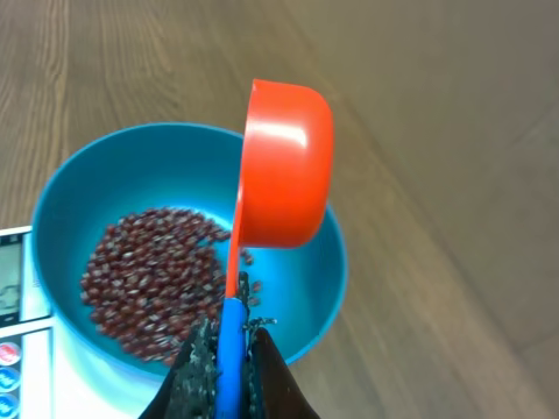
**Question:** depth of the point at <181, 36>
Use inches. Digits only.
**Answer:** 20.9

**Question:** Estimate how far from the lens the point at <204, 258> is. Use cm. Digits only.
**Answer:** 25.4

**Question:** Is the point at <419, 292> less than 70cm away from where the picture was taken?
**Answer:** Yes

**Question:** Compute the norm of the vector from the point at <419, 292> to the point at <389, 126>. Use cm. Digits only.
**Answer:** 22.1

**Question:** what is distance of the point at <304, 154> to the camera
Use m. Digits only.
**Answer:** 0.114

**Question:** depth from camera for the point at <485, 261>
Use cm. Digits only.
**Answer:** 38.3

